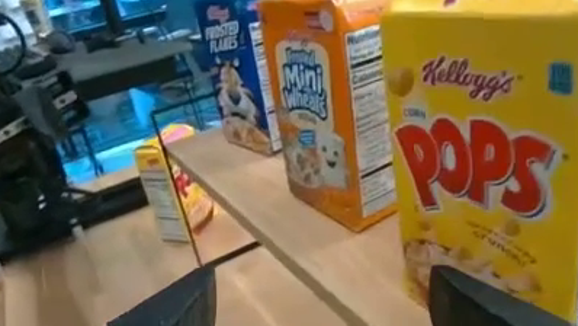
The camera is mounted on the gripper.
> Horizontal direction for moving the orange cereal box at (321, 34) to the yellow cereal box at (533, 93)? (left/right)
Right.
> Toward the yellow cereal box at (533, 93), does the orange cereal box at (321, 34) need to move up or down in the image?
Down.
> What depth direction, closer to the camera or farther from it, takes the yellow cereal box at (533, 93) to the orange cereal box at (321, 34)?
Farther.
